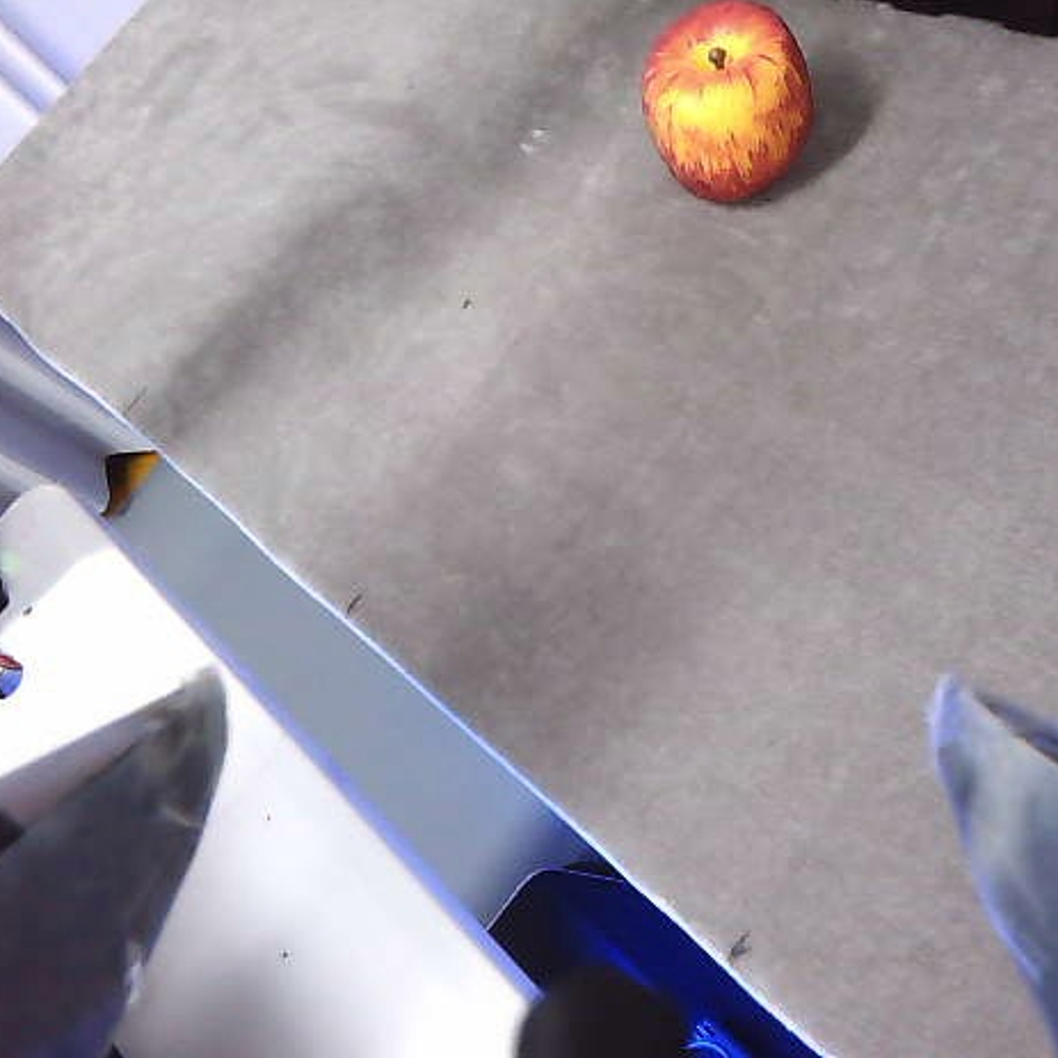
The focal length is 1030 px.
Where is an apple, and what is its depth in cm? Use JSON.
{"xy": [727, 99], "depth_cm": 40.7}
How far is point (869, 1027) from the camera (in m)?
0.301
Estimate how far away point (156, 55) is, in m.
0.739
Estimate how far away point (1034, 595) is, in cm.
33.4
